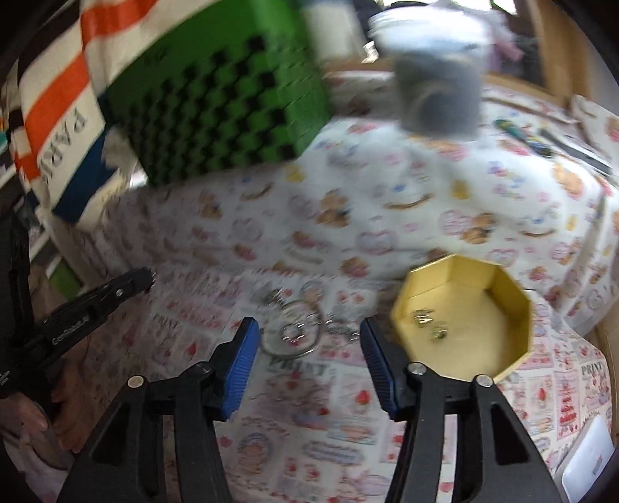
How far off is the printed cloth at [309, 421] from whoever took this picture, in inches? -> 5.9 in
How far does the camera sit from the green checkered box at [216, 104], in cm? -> 12.5 cm
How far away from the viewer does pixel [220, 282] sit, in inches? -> 10.8 in
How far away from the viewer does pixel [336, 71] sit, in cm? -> 20.2 cm
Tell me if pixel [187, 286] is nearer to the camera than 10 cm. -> Nope
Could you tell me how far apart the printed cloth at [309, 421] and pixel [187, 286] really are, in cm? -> 22.8 cm
